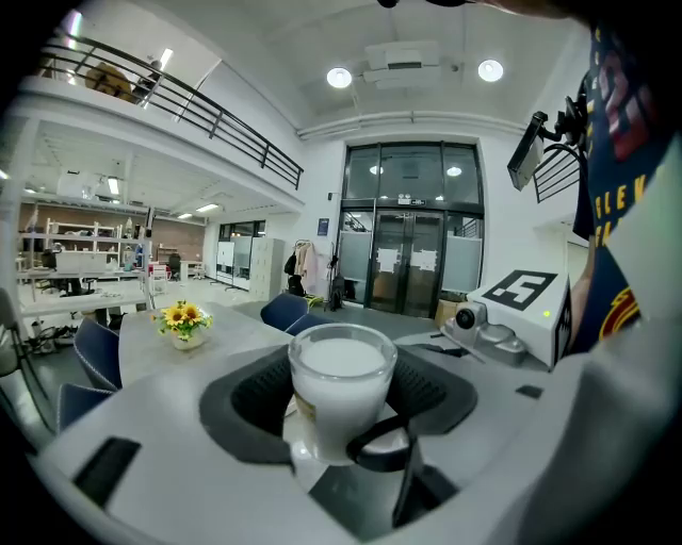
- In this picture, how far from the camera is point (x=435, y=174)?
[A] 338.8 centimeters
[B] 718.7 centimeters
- A
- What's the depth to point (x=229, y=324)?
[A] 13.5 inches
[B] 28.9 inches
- B
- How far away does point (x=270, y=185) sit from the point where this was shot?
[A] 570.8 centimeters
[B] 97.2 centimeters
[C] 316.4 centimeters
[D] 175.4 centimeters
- C
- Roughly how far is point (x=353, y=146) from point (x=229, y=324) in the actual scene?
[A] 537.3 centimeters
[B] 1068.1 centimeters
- A
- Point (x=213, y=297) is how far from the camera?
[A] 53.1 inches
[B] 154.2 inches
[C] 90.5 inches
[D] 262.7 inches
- B
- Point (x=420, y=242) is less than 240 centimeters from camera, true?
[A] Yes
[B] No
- B
